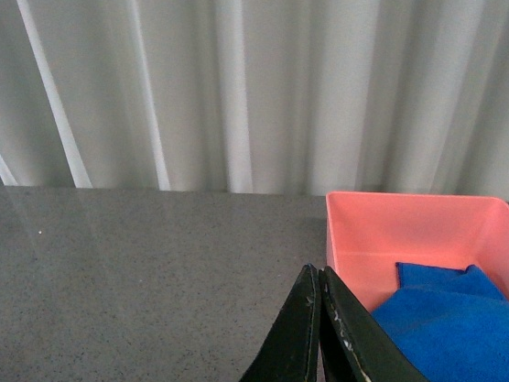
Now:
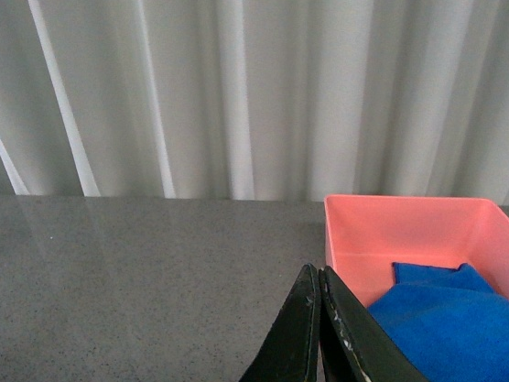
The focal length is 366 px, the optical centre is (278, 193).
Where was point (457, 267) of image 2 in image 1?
[464, 268]
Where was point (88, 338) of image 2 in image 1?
[76, 342]
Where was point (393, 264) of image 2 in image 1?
[396, 264]
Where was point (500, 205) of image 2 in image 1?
[508, 202]
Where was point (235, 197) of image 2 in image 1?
[233, 190]
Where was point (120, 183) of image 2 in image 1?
[113, 174]
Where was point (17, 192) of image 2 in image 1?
[6, 183]
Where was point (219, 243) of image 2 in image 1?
[215, 239]
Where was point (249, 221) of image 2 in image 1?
[247, 216]
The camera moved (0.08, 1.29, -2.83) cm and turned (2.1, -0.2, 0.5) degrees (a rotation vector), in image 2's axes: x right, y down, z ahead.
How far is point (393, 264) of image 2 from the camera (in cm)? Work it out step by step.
Same point in image 1: (396, 264)
Lens distortion: small
Corrected for the turn = (396, 264) rotated by (-2.1, 0.2, -0.5) degrees = (399, 277)
Parallax in y = 277 - 264 = 13 px
Pixels from centre = 277 - 193 = 84 px
Depth = (focal length * move down - pixels from centre * move ahead) / parallax = (366 * 1.29 - 84 * (-2.83)) / 13 = (472.14 - (-237.72)) / 13 = 709.86 / 13 = 54.6 cm
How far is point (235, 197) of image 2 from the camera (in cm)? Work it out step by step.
Same point in image 1: (233, 190)
Lens distortion: small
Corrected for the turn = (233, 190) rotated by (-2.1, 0.2, -0.5) degrees = (234, 204)
Parallax in y = 204 - 197 = 7 px, too small to triangulate
Depth ≈ 74.1 cm
